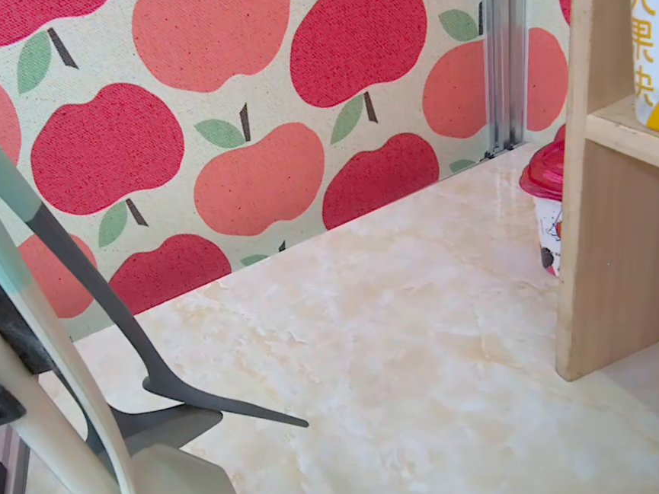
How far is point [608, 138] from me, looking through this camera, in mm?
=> Estimated at 329 mm.
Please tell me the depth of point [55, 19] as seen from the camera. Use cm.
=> 51.3 cm.
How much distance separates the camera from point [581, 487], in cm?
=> Maybe 38.6 cm.
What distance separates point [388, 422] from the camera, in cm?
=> 44.8 cm from the camera.
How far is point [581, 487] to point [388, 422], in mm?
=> Around 135 mm, point to point.
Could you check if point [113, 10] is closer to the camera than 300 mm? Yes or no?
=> No
